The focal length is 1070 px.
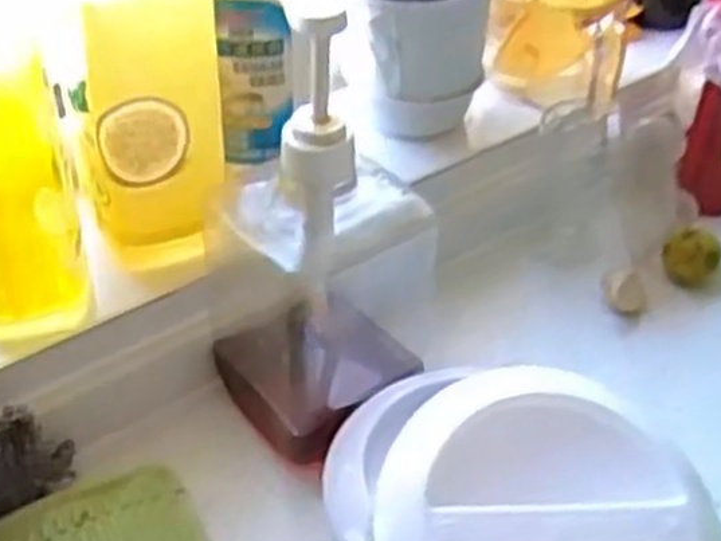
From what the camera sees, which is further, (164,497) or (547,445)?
(164,497)

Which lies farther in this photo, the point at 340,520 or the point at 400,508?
the point at 340,520

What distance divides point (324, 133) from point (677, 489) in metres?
0.26

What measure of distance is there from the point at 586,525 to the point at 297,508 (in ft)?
0.59

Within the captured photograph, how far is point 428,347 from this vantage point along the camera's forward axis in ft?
2.55

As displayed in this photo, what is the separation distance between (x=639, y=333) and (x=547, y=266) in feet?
0.31

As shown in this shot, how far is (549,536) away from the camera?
543 millimetres

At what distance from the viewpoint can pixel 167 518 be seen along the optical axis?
2.009 feet

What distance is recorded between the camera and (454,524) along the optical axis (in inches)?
21.00

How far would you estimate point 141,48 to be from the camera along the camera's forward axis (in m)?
0.61

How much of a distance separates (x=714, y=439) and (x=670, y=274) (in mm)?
141

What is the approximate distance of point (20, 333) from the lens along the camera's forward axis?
25.88 inches

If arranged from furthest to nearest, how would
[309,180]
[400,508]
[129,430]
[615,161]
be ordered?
1. [615,161]
2. [129,430]
3. [309,180]
4. [400,508]

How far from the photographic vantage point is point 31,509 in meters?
0.61

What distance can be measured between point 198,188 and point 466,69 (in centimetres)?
23.0

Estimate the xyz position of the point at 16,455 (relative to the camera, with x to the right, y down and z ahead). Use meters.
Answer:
(-0.197, 0.106, 0.600)

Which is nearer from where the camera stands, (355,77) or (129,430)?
(129,430)

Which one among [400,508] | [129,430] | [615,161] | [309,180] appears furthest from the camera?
[615,161]

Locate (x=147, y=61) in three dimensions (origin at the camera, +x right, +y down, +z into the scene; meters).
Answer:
(-0.124, -0.122, 0.617)

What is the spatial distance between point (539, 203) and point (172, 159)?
0.31 m

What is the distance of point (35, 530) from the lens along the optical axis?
0.60m

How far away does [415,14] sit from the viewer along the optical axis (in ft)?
2.40

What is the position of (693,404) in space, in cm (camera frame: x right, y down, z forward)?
(22.6, 9.2, 73.9)
